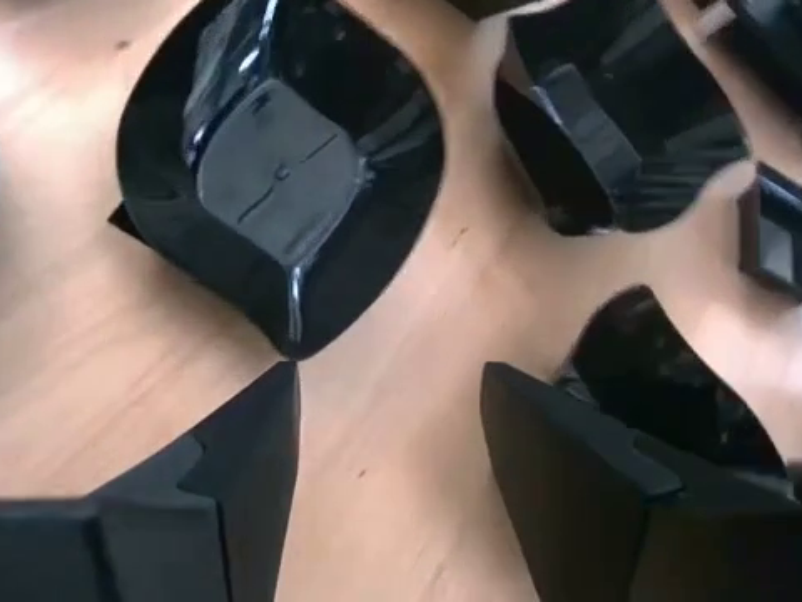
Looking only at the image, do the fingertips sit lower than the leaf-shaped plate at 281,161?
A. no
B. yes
B

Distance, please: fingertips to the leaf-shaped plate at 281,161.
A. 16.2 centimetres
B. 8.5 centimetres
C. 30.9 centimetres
B

